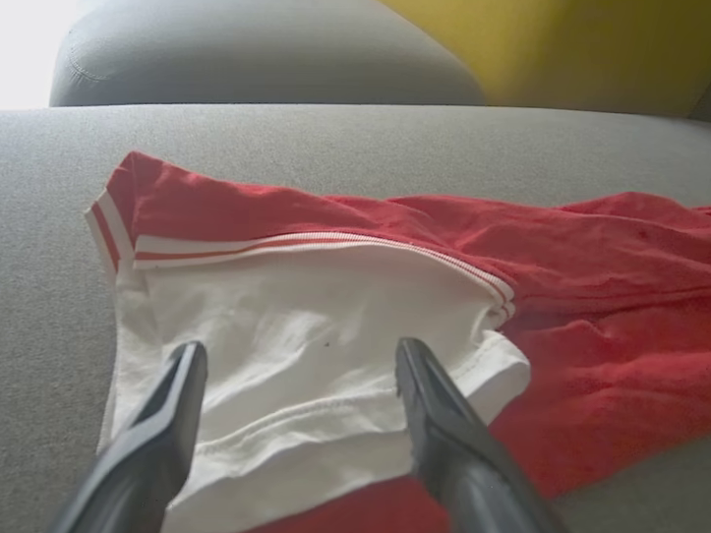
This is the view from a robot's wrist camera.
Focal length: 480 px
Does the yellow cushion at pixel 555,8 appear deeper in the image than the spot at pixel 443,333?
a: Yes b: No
a: Yes

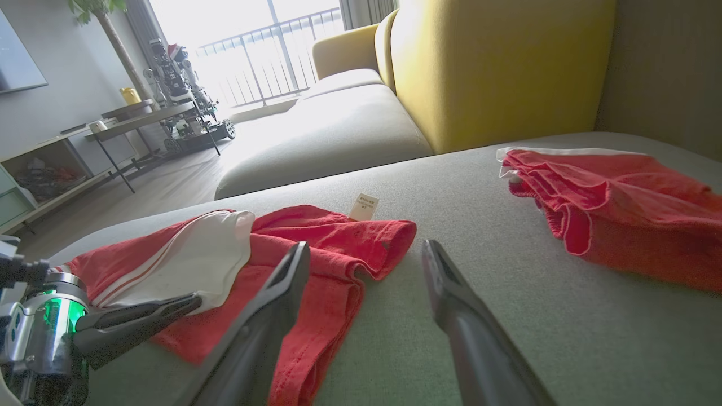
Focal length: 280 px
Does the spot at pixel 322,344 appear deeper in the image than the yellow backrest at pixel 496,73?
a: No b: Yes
a: No

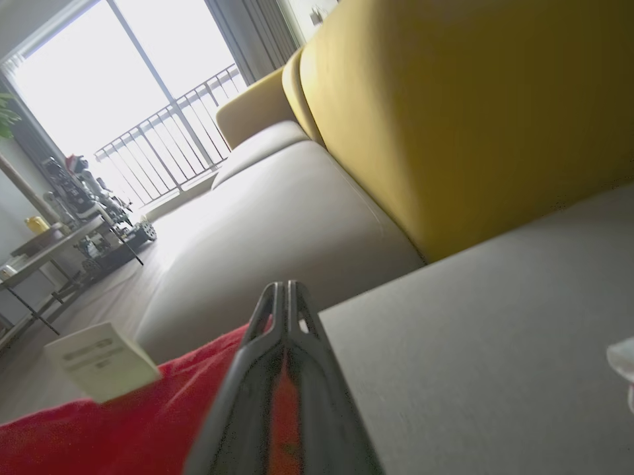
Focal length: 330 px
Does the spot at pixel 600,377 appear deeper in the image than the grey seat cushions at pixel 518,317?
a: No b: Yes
a: No

